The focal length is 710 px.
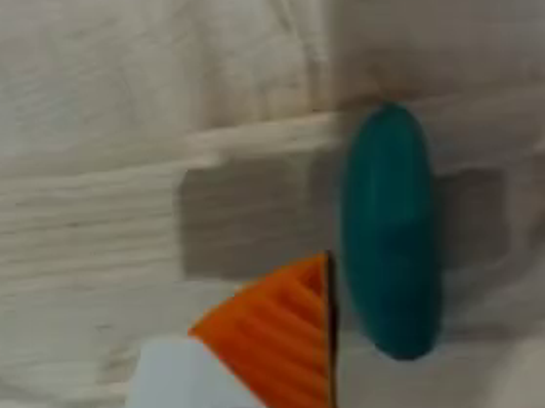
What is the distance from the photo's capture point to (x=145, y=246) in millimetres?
248

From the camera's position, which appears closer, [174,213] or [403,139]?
[403,139]

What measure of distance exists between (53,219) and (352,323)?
0.110 meters

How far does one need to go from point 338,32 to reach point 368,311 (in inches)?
3.50

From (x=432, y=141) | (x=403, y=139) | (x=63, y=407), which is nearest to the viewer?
(x=403, y=139)

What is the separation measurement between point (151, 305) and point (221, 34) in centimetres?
9.7

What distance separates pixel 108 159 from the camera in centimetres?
23.8

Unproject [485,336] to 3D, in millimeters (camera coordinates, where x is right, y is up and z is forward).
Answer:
(81, -50, 262)

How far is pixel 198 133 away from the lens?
0.236m

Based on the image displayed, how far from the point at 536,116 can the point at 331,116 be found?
6.9cm

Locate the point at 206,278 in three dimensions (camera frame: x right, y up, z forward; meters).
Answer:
(-0.023, -0.026, 0.252)

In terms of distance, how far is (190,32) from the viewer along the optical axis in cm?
22.6

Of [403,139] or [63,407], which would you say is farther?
[63,407]

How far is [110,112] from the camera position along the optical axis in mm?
234

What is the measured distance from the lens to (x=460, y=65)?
9.08 inches

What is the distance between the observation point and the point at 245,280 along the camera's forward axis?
0.251 metres

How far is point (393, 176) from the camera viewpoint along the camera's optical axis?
0.210m

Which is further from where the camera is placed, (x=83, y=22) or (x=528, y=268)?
(x=528, y=268)

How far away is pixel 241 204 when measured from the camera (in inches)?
9.57

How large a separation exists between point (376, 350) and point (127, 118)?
12.2 centimetres

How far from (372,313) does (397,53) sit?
0.083 meters

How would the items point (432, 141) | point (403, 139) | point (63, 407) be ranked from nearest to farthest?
point (403, 139) → point (432, 141) → point (63, 407)

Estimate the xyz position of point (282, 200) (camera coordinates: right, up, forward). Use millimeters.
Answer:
(4, 1, 243)
